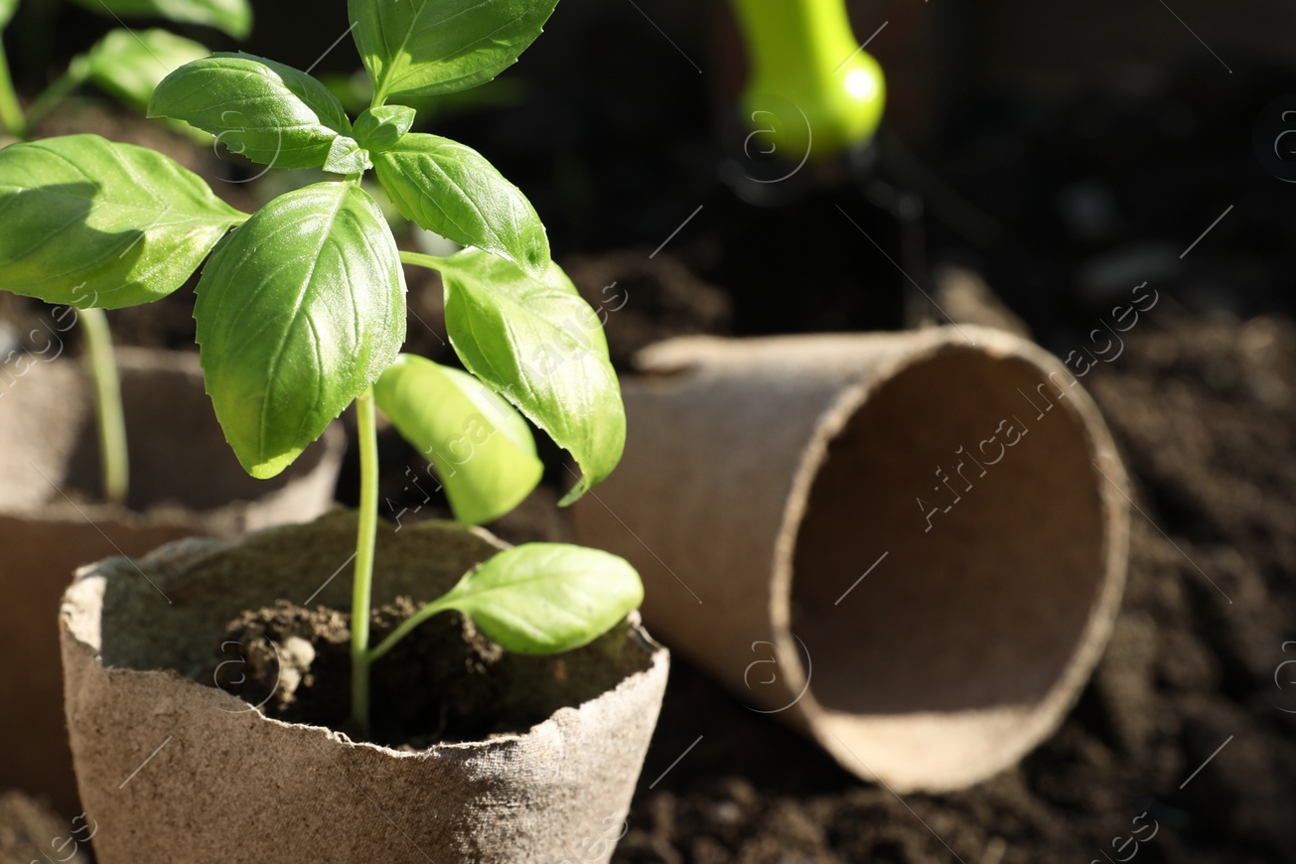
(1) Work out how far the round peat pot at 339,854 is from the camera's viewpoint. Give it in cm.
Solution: 37.8
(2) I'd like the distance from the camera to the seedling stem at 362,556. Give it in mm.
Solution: 395
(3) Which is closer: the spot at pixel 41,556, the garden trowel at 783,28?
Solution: spot at pixel 41,556
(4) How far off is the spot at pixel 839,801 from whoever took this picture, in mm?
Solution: 539
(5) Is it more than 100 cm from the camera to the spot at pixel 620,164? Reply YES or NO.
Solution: NO.
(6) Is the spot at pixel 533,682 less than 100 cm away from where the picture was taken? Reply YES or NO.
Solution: YES.
